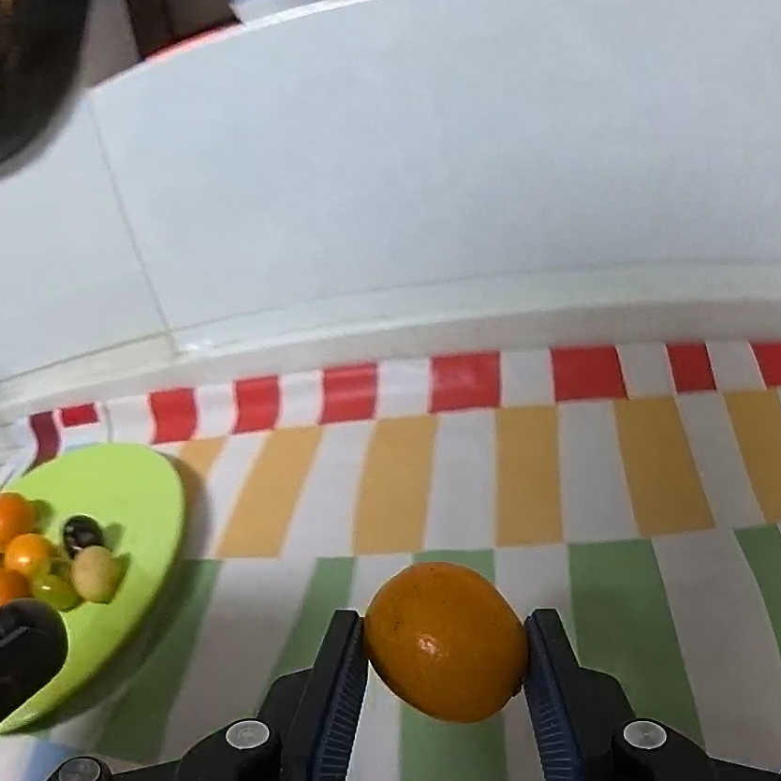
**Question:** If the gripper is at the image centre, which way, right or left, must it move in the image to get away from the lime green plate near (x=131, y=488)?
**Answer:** right

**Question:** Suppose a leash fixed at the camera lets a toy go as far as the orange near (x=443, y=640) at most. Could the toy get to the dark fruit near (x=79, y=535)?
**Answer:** no

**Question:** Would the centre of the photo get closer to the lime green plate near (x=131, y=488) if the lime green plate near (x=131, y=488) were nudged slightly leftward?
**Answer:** no

